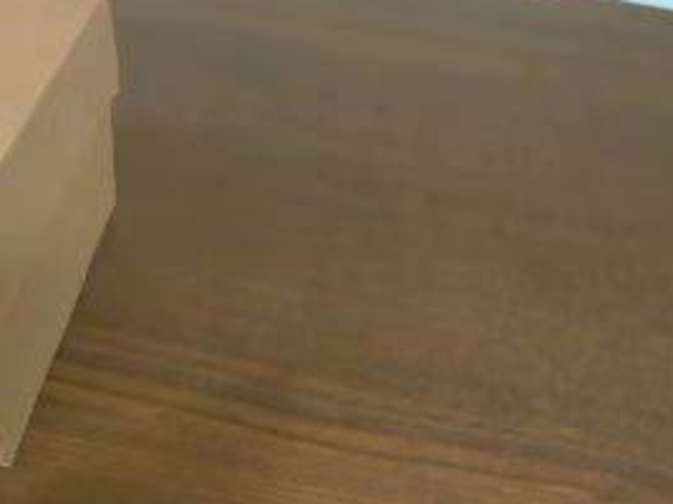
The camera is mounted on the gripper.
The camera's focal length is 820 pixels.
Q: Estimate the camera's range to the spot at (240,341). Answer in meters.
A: about 0.305 m
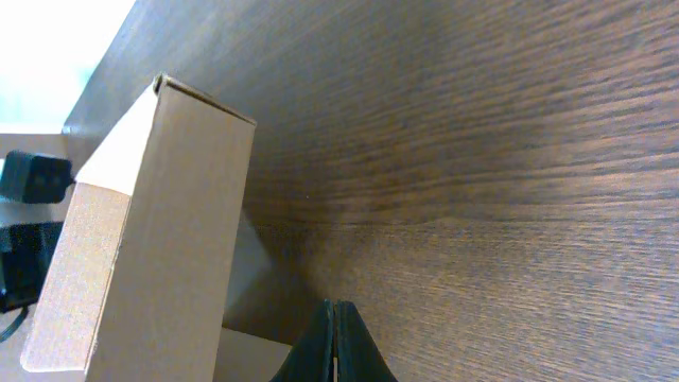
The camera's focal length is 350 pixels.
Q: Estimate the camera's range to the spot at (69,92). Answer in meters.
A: about 0.593 m
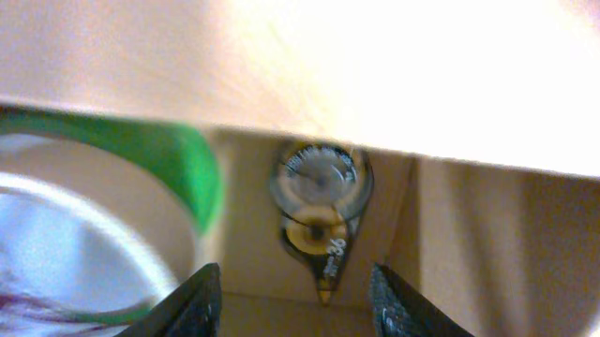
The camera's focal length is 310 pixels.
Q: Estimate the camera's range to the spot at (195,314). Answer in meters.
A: about 0.071 m
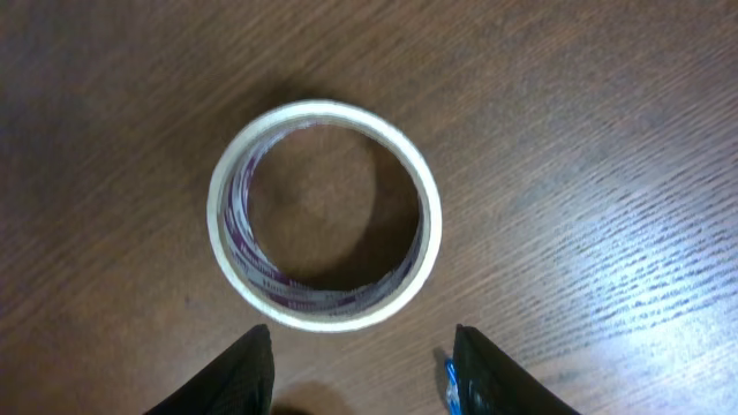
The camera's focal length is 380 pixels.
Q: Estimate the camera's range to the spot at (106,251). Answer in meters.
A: about 0.179 m
